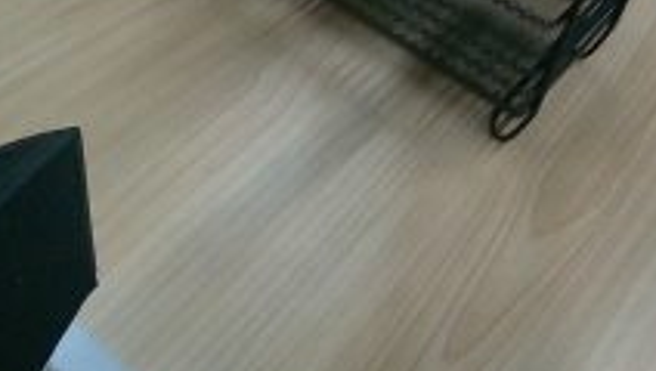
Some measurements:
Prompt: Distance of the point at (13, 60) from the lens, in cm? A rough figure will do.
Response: 29 centimetres or so.

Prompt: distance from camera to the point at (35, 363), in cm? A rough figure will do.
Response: About 8 centimetres from the camera.

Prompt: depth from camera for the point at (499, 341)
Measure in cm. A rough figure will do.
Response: It's about 23 centimetres away.

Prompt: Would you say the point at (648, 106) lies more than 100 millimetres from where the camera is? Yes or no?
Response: Yes.

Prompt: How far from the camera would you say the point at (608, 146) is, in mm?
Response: Approximately 268 millimetres.

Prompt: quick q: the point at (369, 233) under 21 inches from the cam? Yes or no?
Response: Yes.

